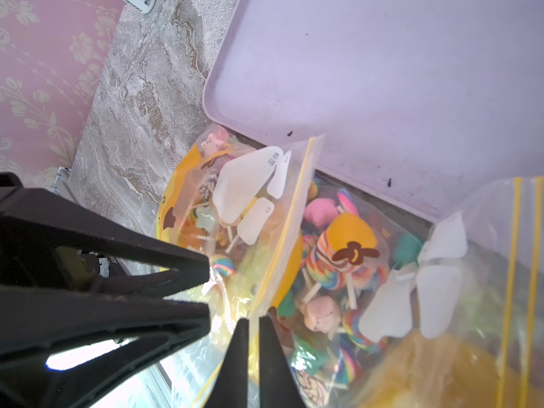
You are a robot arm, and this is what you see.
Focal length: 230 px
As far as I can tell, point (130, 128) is 346 mm from the camera.
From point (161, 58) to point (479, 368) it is 427 mm.
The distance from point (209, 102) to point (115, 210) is 231 mm.
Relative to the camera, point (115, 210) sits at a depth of 342 mm.
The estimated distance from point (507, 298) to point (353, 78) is 156 mm.
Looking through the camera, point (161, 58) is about 324 mm away.
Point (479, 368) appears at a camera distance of 104 mm.
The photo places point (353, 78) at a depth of 187 mm.
